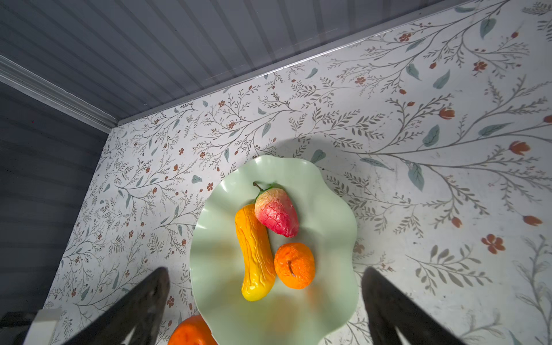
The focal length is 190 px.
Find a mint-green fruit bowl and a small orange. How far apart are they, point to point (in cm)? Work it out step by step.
Mint-green fruit bowl: at (294, 316), depth ~ 22.8 cm
Small orange: at (294, 259), depth ~ 23.5 cm
Gap across the image ~ 6.1 cm
Depth gap = 23.5 - 22.8 = 0.7 cm
Distance = sqrt(gap across the image**2 + depth gap**2) = sqrt(6.1**2 + 0.7**2) = 6.1 cm
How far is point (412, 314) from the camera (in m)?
0.064
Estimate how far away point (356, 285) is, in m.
0.185
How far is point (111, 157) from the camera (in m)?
0.619
